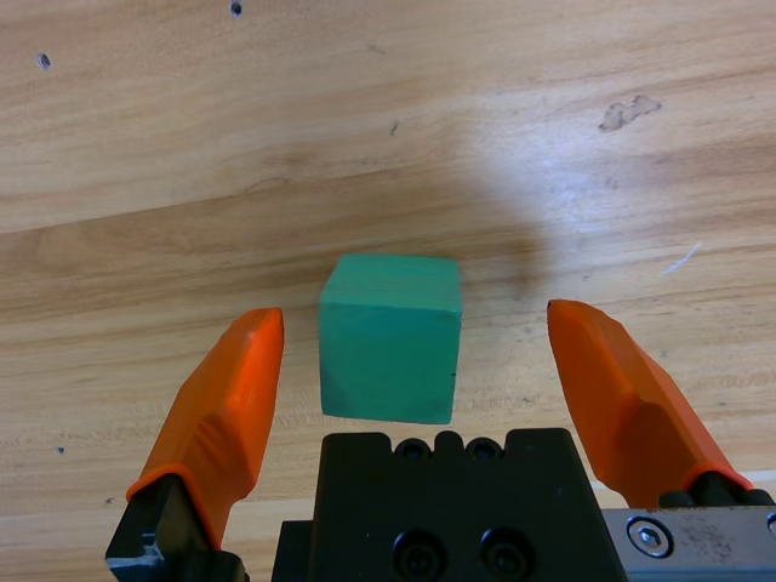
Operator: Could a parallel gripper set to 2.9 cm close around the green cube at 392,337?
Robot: No.
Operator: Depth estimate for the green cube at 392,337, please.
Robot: 0.135 m.
